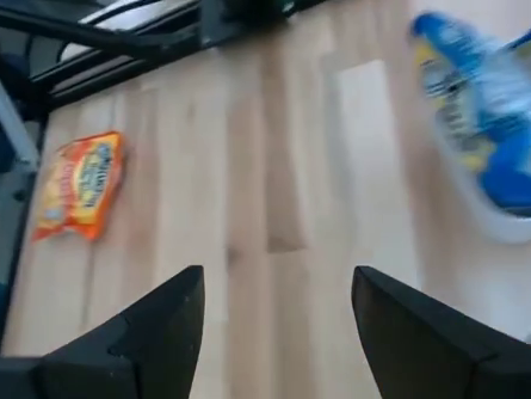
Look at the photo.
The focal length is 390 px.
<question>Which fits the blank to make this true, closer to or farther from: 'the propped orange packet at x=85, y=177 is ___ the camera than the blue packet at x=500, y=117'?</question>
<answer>farther from</answer>
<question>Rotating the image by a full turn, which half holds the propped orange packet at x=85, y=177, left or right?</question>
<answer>left</answer>
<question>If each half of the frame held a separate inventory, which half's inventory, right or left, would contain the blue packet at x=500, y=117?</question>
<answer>right</answer>
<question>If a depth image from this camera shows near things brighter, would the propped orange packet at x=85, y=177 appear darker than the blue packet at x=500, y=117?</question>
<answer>yes</answer>
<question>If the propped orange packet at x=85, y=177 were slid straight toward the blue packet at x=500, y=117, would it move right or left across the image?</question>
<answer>right</answer>
